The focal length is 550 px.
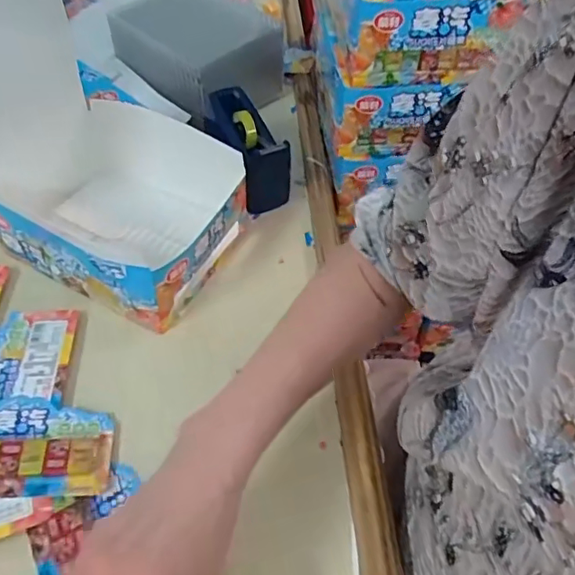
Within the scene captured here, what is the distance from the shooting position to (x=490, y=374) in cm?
24.9

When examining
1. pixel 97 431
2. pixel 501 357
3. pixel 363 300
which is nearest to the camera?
pixel 501 357

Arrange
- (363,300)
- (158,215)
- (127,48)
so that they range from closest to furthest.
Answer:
1. (363,300)
2. (158,215)
3. (127,48)

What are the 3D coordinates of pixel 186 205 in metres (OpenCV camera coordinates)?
(-0.115, -0.094, 0.613)

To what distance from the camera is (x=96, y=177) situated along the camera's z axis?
595mm

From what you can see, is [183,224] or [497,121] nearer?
[497,121]

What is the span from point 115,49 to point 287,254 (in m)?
0.39

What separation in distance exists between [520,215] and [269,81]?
1.815 feet

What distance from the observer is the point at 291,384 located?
1.157ft

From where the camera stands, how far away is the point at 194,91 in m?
0.64

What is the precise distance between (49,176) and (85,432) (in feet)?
0.92

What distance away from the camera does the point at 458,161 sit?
11.85 inches

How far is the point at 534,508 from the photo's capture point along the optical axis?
227 mm

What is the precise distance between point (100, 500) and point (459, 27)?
0.50 m

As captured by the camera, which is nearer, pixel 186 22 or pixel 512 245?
pixel 512 245

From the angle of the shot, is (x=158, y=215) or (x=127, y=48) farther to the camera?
(x=127, y=48)

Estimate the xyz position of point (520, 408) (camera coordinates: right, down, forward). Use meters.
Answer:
(0.093, 0.048, 0.230)

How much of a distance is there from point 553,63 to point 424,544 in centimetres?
31.5

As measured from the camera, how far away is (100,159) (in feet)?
1.92

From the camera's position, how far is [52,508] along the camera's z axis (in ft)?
1.32

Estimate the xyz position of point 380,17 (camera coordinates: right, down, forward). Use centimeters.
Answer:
(8.4, -24.3, 47.5)

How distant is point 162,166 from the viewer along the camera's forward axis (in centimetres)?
59.5

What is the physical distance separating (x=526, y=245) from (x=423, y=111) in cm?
33.5
